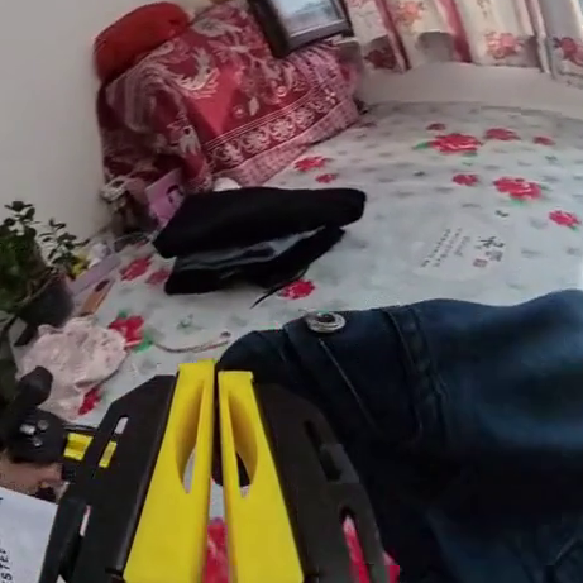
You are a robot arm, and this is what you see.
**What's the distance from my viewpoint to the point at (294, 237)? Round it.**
about 82cm

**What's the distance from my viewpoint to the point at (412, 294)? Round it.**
about 71cm

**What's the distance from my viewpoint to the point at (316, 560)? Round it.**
about 5cm

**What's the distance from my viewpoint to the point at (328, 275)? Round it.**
about 83cm

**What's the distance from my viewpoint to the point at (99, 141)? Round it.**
about 142cm

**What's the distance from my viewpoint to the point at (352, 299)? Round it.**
about 75cm

